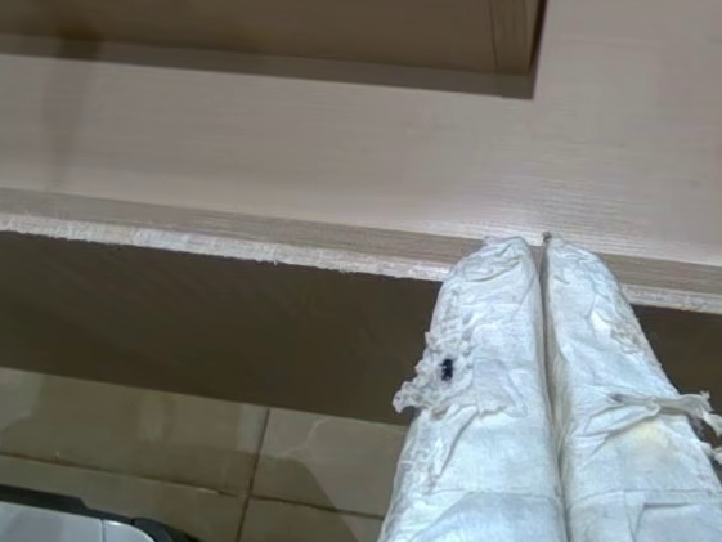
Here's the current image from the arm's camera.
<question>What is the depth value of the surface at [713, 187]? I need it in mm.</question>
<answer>447 mm.</answer>
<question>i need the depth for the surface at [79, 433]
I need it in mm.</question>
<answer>712 mm.</answer>
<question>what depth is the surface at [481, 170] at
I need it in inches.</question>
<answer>18.7 in.</answer>
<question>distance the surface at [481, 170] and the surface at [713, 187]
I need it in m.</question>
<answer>0.129 m.</answer>
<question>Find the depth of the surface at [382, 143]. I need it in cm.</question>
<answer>49.3 cm.</answer>
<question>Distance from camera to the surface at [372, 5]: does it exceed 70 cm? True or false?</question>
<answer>False.</answer>
